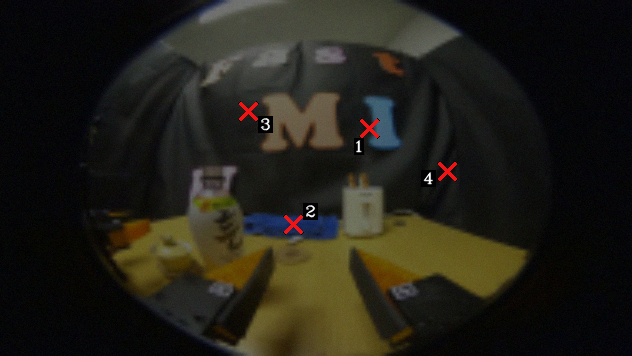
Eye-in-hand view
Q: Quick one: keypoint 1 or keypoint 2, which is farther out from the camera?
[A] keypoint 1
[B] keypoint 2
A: [A]
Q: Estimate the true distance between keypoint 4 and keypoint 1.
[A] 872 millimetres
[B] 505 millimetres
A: [B]
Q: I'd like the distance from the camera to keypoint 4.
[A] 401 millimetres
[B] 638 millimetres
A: [B]
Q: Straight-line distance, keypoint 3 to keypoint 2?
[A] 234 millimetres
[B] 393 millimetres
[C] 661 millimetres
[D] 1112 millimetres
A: [C]
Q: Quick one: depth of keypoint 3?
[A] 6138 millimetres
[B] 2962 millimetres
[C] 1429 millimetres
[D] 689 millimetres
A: [D]
